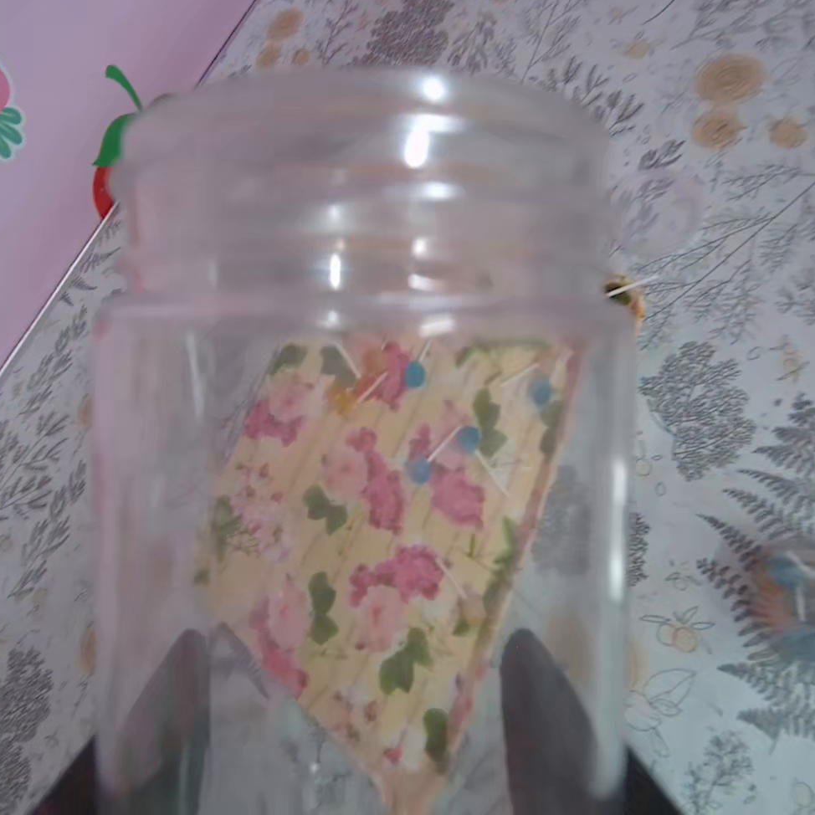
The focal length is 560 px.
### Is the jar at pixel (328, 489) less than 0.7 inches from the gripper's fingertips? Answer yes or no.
No.

